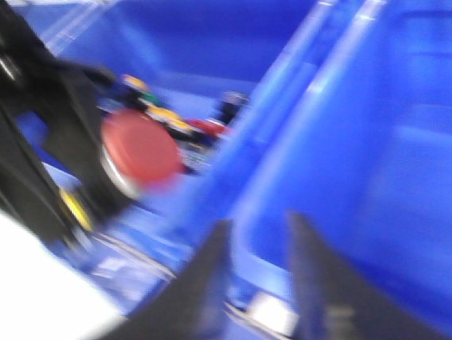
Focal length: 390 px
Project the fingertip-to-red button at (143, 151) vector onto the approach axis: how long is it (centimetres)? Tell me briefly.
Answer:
Close to 6.8 cm.
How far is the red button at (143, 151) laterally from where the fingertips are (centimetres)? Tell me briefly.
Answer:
My estimate is 5.2 cm left.
